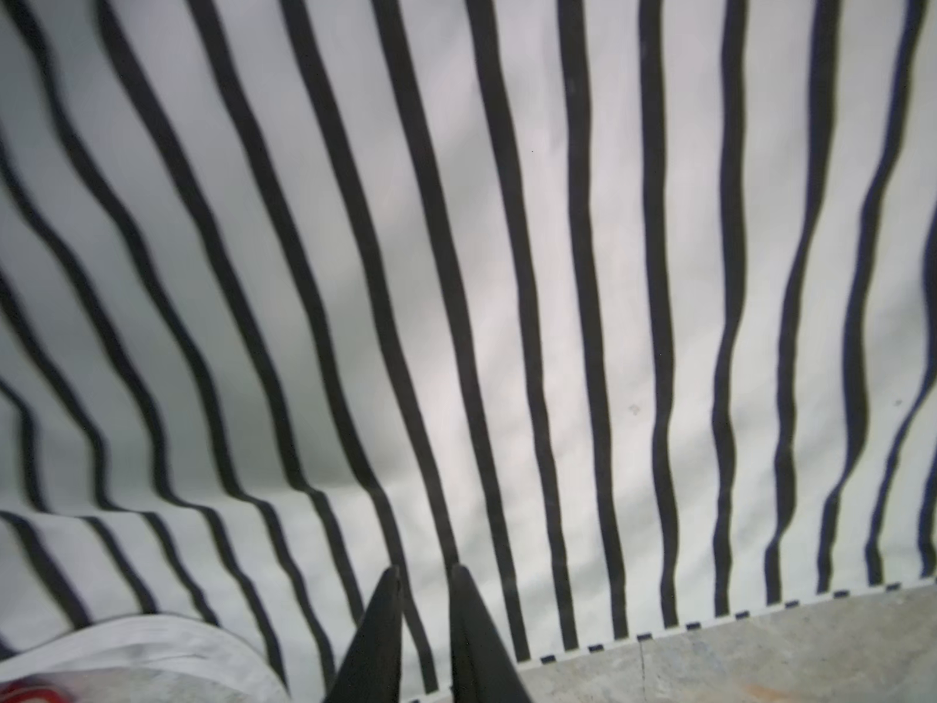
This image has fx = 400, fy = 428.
How should I move, left or right, to get my gripper in line with the striped cloth at 527,287?
right
The striped cloth at 527,287: how far in front of the fingers, along the direction the hand points? In inches, please. Just the number.
1.6
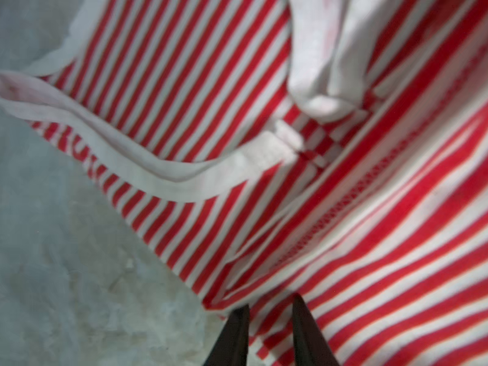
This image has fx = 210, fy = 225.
How should I move, left or right, to get my gripper in line with the cloth at 365,186?
right
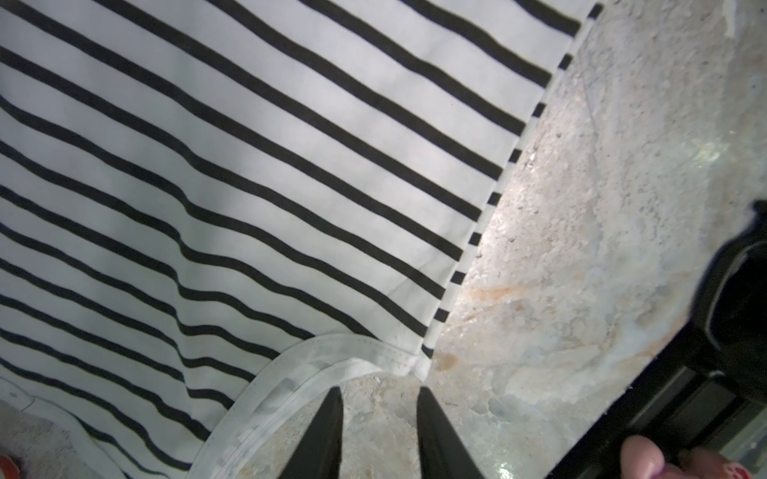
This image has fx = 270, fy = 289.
How should I move, left or right, to get my gripper in line with the striped cloth at 254,172?
left
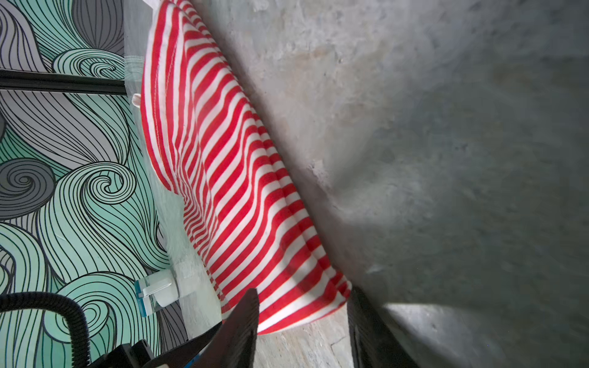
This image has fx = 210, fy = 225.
How should I move, left or right, to get my gripper in line with the red-striped cloth at 213,155?
left
